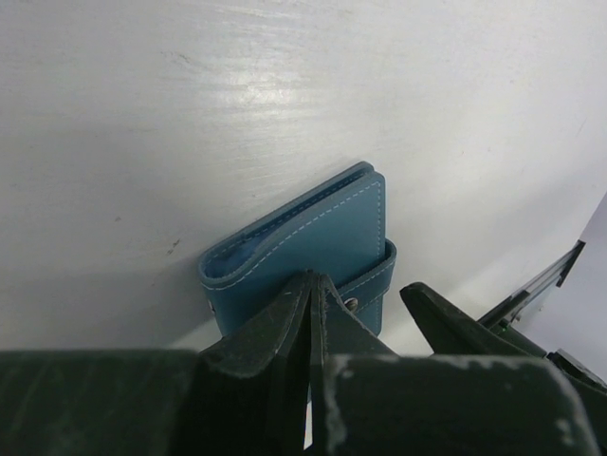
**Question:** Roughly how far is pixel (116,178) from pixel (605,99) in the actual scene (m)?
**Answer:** 0.390

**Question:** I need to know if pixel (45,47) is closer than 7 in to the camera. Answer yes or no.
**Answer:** Yes.

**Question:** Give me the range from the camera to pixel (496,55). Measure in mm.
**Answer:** 180

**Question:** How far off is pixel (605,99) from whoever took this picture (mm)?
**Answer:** 330

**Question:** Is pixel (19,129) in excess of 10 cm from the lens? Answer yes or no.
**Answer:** No.

